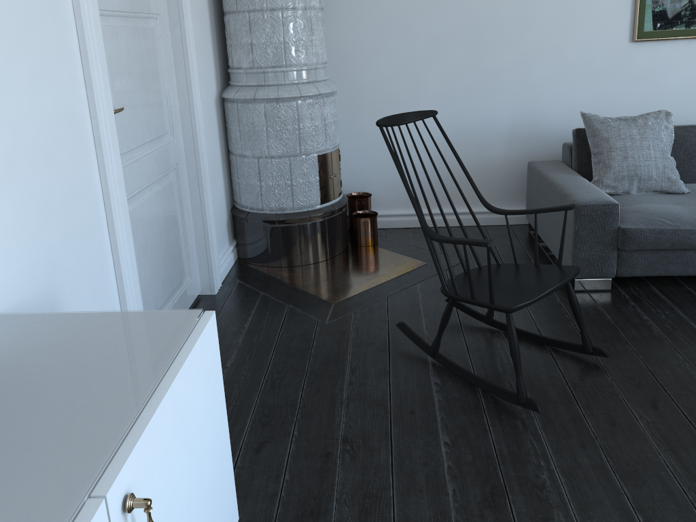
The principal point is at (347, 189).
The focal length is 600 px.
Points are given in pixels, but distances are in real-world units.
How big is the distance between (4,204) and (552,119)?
11.1 ft

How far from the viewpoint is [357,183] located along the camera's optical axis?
4.21m

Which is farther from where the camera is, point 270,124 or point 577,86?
point 577,86

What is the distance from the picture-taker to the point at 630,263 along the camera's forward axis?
10.0ft

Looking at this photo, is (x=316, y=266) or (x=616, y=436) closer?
(x=616, y=436)

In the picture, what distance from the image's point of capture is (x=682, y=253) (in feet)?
9.92

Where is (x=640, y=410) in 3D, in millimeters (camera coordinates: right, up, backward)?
(1053, -794, -2153)

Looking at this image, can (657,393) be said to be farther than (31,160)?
Yes

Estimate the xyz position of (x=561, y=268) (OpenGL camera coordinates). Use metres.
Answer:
(0.87, -0.33, -2.46)

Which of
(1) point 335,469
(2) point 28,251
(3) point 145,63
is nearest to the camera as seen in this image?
(2) point 28,251

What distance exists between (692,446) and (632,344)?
661 mm

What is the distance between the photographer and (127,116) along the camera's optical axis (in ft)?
7.96

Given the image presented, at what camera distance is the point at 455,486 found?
184 cm

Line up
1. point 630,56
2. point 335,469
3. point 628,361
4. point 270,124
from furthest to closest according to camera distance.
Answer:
point 630,56, point 270,124, point 628,361, point 335,469

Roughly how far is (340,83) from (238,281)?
1.49 metres

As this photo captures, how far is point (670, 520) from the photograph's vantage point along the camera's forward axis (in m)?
1.68

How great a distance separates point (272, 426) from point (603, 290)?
1895 millimetres

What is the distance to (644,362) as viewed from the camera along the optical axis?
2.45m

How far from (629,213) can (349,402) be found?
1.81m

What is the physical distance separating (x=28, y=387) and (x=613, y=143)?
8916mm

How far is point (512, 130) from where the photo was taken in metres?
4.06

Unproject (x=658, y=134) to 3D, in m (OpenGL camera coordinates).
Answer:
(1.79, 0.32, -3.44)

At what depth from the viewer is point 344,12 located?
3918mm
